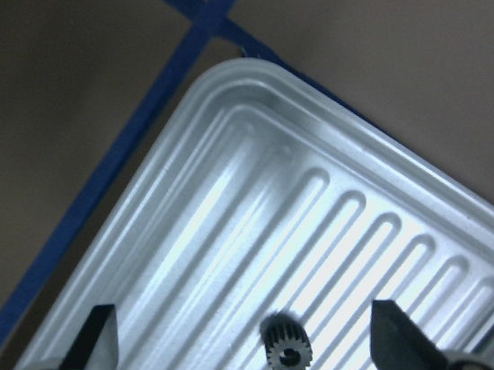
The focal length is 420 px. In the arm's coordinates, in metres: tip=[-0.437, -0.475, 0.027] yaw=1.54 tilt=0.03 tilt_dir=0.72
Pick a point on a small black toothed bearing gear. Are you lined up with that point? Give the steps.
Small black toothed bearing gear: at (286, 345)
Spot straight below the gripper: (234, 279)
Error right in the picture ≈ 0.023 m
Error up in the picture ≈ -0.029 m
Picture right, in the arm's axes = (cos(yaw), sin(yaw)) = (cos(1.54), sin(1.54)) = (0.031, 1.000)
Picture up, in the arm's axes = (-sin(yaw), cos(yaw)) = (-1.000, 0.031)
Move = error right * picture right + error up * picture up = 0.023 * (0.031, 1.000) + (-0.029) * (-1.000, 0.031) = (0.030, 0.022) m
Target = tip + move = (-0.437, -0.475) + (0.030, 0.022) = (-0.407, -0.453) m
Distance to move = sqrt(0.030^2 + 0.022^2) = 0.037 m
Lined up (within 0.02 m)? 0.037 >= 0.02, so no
